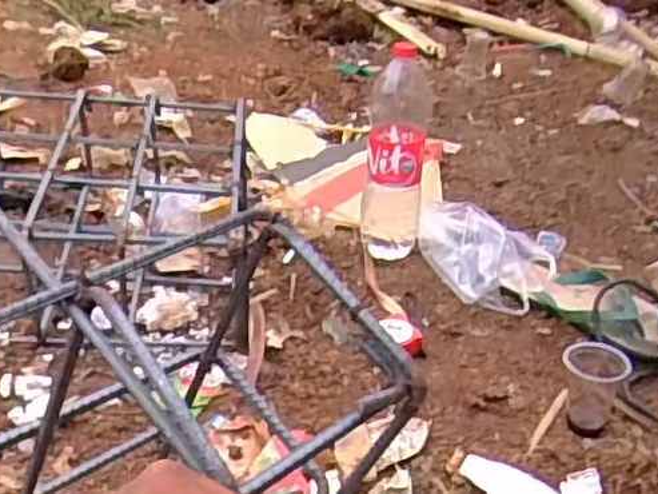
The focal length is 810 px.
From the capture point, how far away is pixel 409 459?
35.06 inches

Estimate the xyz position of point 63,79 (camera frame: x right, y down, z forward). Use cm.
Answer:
(-51.2, -32.3, 157.7)

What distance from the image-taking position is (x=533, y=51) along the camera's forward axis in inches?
80.47

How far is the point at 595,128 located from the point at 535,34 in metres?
0.50

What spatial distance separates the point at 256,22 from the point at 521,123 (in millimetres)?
715

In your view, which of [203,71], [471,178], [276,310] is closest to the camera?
[276,310]

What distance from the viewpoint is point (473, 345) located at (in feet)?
3.48

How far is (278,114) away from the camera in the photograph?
1603mm

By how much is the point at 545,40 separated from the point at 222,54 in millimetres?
859

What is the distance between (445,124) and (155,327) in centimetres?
88.7

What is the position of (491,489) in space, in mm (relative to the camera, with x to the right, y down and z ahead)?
(169, 252, 844)

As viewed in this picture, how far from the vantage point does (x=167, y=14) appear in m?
1.98

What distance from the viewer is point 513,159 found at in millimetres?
1548

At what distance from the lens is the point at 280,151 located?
57.87 inches

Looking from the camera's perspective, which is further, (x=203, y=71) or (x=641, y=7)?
(x=641, y=7)

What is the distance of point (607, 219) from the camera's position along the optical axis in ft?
4.58

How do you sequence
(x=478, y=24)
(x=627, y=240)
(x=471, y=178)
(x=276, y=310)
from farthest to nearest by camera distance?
(x=478, y=24) → (x=471, y=178) → (x=627, y=240) → (x=276, y=310)

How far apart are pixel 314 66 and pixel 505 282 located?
87.8 centimetres

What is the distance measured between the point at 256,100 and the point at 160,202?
1.499 feet

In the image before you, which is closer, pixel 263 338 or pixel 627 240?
pixel 263 338

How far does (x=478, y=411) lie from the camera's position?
95.7 cm

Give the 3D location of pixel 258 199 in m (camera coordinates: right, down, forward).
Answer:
(-0.113, -0.076, 1.303)
